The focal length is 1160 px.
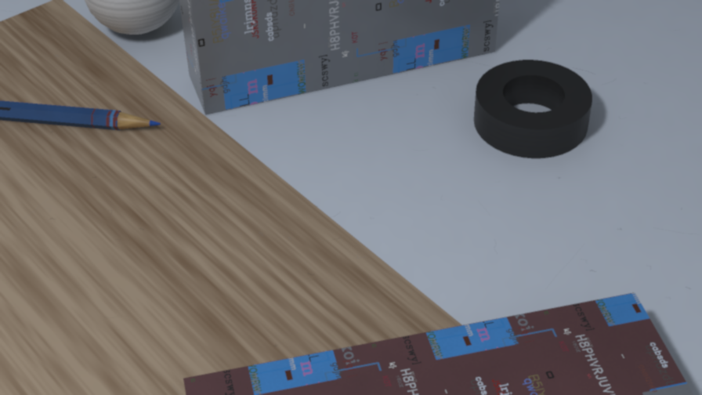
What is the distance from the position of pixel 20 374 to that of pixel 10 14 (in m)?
0.286

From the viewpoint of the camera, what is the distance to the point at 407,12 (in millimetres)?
622

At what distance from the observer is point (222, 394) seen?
0.456 m

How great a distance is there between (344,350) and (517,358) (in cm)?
7.0

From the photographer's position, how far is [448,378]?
1.510 ft

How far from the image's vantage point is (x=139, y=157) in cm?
59.4

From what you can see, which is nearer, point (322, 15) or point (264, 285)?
point (264, 285)

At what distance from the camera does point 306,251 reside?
54.2 cm

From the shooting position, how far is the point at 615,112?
61.9 cm

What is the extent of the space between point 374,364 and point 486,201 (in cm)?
13.4

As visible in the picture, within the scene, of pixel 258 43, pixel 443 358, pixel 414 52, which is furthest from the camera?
pixel 414 52

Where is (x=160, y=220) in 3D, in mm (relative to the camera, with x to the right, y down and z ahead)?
(-92, 11, 559)

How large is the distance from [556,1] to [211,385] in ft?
1.173

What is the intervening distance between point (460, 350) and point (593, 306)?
0.204 ft

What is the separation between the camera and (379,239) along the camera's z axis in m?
0.550

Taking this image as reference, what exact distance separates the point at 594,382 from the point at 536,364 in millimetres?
24

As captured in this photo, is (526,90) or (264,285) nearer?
(264,285)

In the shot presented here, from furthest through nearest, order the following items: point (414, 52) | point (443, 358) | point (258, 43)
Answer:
point (414, 52)
point (258, 43)
point (443, 358)

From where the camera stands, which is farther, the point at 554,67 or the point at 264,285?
the point at 554,67

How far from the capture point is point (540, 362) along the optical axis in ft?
1.528

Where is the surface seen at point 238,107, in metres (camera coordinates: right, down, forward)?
(-0.061, -0.049, 0.626)

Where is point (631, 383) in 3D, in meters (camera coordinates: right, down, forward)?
(0.111, 0.074, 0.457)

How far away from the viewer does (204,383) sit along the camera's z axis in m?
0.460
